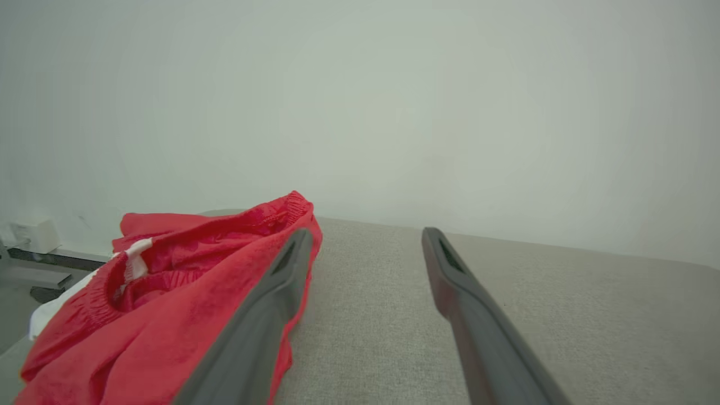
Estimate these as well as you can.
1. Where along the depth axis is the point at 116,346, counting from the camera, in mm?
152 millimetres
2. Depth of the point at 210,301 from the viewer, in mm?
168 millimetres
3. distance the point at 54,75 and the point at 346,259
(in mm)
728 millimetres
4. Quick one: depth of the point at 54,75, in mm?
540 millimetres
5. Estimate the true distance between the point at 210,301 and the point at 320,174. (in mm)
446 millimetres
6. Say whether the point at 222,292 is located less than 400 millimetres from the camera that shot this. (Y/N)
Y
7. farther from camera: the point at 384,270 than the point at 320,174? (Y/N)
N
